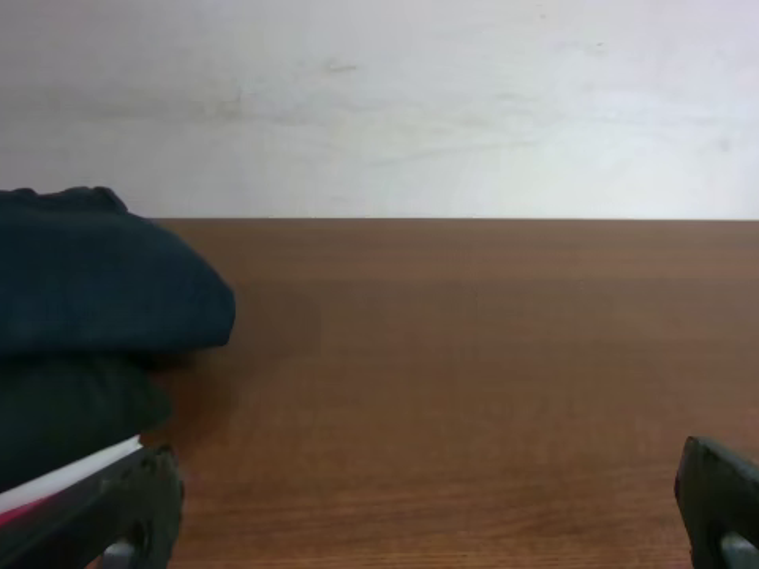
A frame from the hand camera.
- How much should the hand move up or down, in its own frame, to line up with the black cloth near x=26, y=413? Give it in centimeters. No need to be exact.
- It's 8 cm down in the gripper's frame.
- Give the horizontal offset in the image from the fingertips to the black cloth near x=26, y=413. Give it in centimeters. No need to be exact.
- About 19 cm left, I think.
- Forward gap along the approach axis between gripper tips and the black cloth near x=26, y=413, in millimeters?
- 111 mm more.
